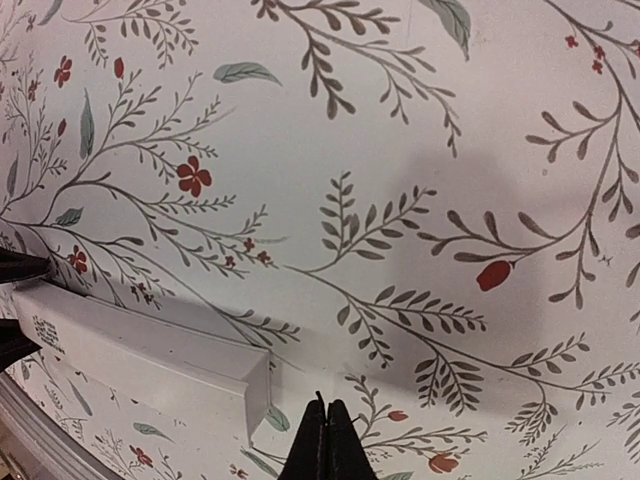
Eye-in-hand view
Checking the floral cloth seen at [400, 150] against point [106, 259], the one with less depth is the floral cloth seen at [400, 150].
The depth at point [319, 227] is 10.2 cm.
Between point [167, 299] and the remote seen at [140, 355], the greater distance from the camera belongs to point [167, 299].
The camera sees point [181, 77] at a depth of 10.5 cm.
In camera coordinates, point [406, 310] has a depth of 10.0 cm.
Point [106, 18] is at a depth of 10.9 cm.
The depth of point [315, 390] is 11.5 cm.
